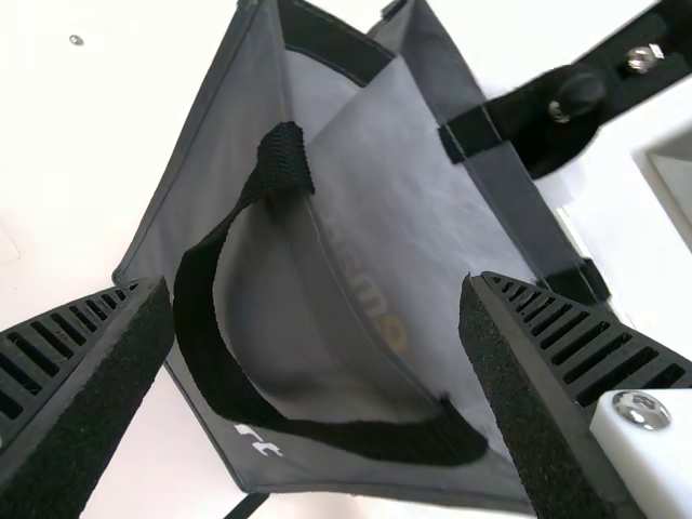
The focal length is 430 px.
Check: the spot at pixel (97, 220) nearer than 30 centimetres to camera?
no
What's the range from the camera to the spot at pixel (492, 106), in cm?
24.5 centimetres
Report the depth value at the spot at pixel (557, 101). [cm]
23.1 centimetres
what is the distance from camera to the spot at pixel (675, 301) minus the distance to the spot at pixel (629, 402)
[cm]
32.2 centimetres
